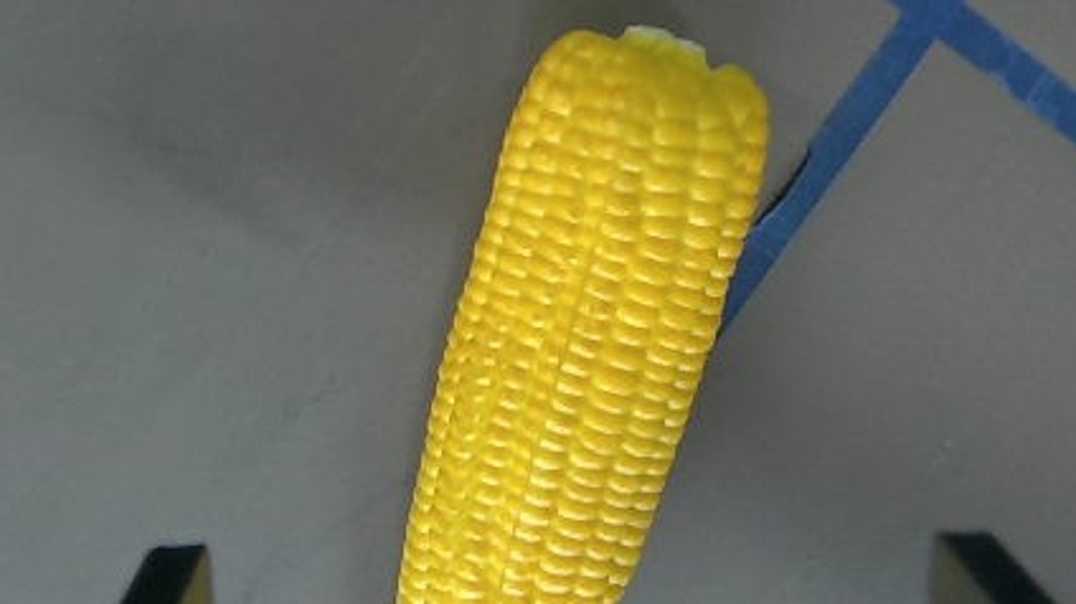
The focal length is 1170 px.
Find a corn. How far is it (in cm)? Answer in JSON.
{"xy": [633, 153], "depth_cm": 21.2}
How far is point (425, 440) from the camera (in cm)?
26.2
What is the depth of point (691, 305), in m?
0.219
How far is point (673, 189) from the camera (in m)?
0.212
